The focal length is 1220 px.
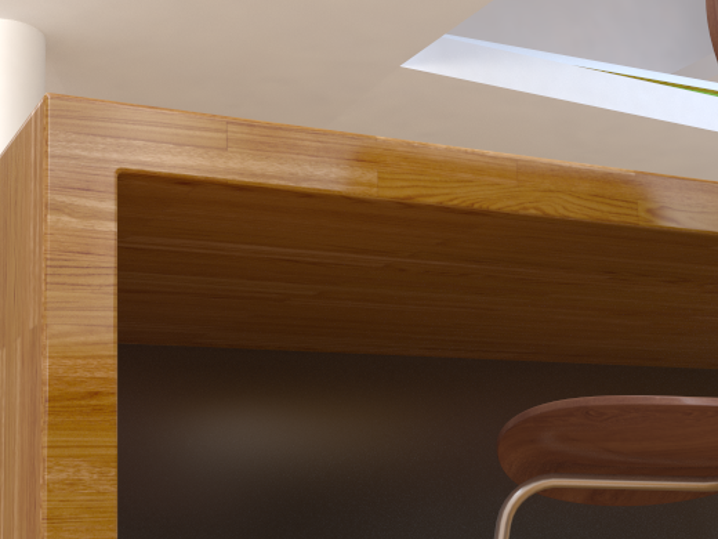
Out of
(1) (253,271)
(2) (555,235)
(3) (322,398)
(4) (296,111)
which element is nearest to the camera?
(2) (555,235)

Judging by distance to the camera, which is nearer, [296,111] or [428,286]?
[428,286]

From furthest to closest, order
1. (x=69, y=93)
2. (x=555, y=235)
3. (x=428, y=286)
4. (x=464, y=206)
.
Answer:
(x=69, y=93)
(x=428, y=286)
(x=555, y=235)
(x=464, y=206)

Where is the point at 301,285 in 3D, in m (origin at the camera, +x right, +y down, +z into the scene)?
(-0.06, 0.02, 1.21)

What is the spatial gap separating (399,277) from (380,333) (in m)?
0.35

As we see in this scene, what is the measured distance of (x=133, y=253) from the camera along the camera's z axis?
1051mm

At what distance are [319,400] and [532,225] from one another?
716mm

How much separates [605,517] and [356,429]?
0.44 m

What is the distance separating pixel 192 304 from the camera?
130cm

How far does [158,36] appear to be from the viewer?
19.7 feet

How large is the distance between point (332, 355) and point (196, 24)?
4490 millimetres

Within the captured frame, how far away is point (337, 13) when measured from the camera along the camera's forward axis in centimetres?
593

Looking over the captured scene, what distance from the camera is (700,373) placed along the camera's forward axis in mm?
1986

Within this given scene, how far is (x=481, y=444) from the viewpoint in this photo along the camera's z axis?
1.76 meters

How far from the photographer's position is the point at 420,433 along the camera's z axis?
1720mm

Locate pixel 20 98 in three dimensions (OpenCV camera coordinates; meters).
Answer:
(-1.57, -0.79, 5.67)

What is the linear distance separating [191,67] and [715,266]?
5441 millimetres

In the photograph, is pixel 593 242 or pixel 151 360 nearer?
pixel 593 242

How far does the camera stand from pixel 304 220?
3.14 feet

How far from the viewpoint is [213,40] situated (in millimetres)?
6101

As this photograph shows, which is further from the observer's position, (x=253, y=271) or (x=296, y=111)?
(x=296, y=111)

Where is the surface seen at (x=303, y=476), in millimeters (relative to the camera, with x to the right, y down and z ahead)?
(-75, 276, 1623)

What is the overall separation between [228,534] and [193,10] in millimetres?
4535
